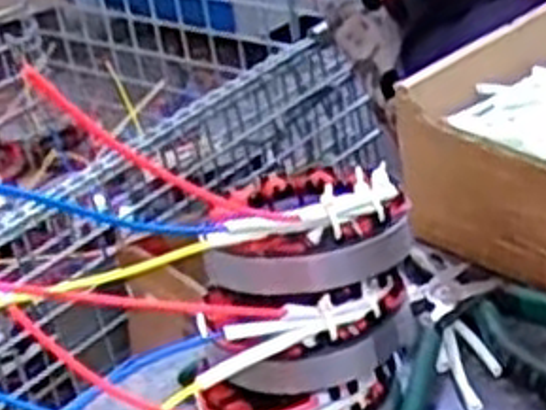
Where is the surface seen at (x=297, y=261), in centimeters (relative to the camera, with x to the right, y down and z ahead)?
(1.0, 2.2, 46.7)

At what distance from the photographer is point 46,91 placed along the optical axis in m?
1.88

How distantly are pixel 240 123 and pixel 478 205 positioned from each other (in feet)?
2.50

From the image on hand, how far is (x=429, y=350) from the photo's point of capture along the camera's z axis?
0.55 m

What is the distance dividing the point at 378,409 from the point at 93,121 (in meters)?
1.40

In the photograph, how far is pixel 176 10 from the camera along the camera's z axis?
159.0 cm

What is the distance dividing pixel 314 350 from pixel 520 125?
0.20 meters

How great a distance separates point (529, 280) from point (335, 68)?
851 millimetres

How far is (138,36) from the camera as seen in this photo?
1831 mm

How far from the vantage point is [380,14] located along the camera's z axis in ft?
3.82

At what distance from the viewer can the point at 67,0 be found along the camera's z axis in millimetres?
1889

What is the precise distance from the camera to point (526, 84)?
0.63 m

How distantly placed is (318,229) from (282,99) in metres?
0.93

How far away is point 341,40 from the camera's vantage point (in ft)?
3.92

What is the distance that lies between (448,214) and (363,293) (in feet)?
0.48

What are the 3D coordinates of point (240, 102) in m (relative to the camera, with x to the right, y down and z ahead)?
(-0.034, -0.113, 1.359)

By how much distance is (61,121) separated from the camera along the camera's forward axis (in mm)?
1866

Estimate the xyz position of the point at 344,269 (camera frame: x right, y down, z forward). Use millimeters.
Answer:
(28, 25, 467)
